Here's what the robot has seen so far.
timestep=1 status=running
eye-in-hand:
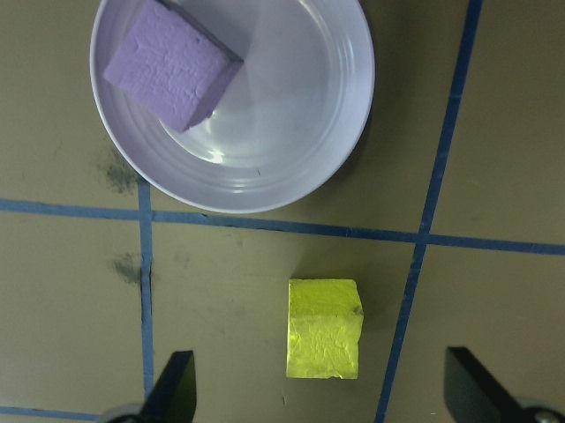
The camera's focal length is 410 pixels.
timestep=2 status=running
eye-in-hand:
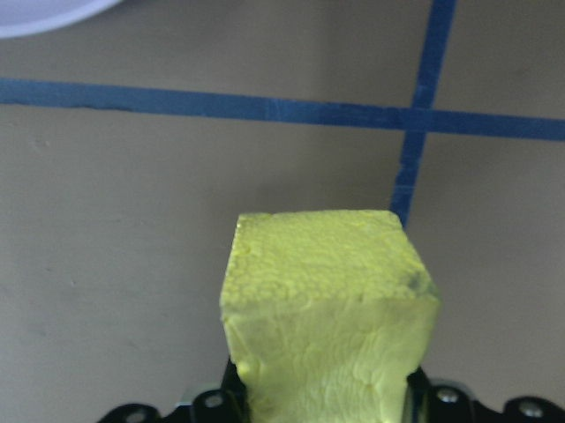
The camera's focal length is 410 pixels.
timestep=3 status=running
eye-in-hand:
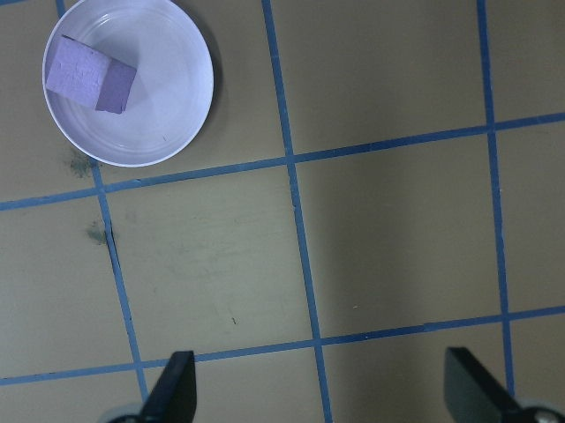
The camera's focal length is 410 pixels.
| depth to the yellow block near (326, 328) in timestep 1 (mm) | 320 |
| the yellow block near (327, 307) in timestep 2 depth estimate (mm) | 113 |
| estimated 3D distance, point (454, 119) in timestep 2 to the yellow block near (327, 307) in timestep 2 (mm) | 113 |
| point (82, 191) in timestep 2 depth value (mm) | 177 |
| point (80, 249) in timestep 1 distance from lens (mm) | 361 |
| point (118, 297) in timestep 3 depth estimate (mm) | 531 |
